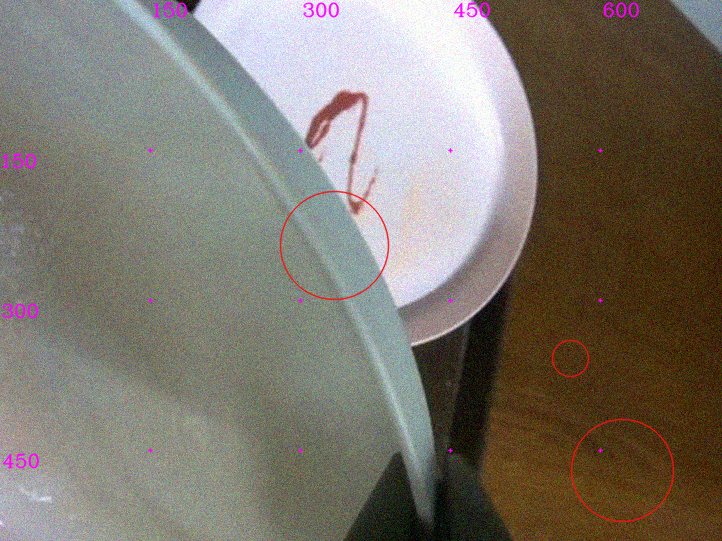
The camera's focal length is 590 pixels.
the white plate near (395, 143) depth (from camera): 29.5 cm
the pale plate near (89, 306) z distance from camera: 13.4 cm
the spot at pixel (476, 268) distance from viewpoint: 30.0 cm
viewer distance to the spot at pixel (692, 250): 46.3 cm
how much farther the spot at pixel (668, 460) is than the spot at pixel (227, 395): 26.4 cm
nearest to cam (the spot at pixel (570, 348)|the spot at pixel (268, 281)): the spot at pixel (268, 281)
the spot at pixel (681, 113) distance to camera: 49.7 cm
